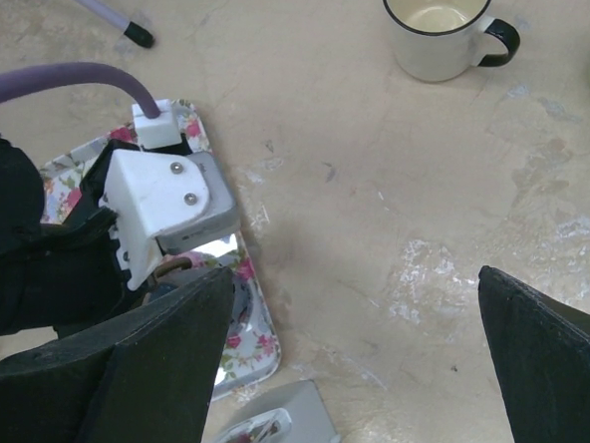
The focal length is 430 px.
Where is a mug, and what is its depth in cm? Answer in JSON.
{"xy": [436, 8], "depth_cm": 43.3}
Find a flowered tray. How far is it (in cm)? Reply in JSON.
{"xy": [251, 350], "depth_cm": 40.1}
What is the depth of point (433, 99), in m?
0.417
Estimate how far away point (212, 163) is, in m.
0.221
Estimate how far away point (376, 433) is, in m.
0.374
